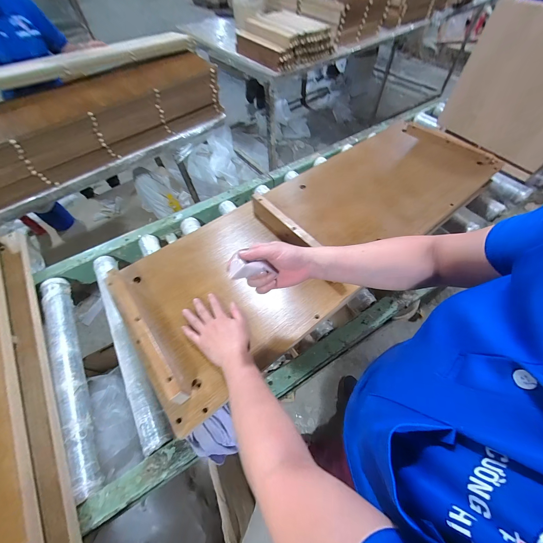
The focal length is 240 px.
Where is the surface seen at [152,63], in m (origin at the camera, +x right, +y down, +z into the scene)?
(-0.528, -0.922, 1.055)

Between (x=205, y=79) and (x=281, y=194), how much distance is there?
0.766 meters

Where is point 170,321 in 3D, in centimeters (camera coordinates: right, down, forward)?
(-21.6, 10.6, 50.8)

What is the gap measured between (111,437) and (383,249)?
3.524 feet

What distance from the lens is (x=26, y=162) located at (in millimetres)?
872

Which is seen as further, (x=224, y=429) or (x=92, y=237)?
(x=92, y=237)

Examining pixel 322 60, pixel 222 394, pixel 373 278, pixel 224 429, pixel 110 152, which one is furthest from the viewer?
pixel 322 60

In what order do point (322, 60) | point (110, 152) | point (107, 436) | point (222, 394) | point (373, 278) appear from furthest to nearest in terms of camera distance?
point (322, 60)
point (110, 152)
point (107, 436)
point (222, 394)
point (373, 278)

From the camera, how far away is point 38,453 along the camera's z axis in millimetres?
455

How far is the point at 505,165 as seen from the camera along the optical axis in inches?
32.23

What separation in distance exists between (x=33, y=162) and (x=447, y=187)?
143.4 cm

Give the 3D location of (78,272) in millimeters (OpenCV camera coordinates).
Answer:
(-617, 3, 761)

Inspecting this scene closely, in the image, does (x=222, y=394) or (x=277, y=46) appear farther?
(x=277, y=46)

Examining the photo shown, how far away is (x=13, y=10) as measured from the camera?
98.0 cm

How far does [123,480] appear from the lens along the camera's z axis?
1.546 ft

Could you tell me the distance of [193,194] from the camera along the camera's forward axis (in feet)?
5.014

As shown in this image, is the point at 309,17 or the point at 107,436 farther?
the point at 309,17

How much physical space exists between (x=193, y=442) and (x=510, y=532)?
1.701ft

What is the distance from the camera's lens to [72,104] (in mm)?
899

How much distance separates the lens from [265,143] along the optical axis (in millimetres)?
2272

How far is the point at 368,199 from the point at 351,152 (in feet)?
0.843

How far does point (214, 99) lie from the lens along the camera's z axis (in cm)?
113.8

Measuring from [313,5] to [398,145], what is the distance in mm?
1144
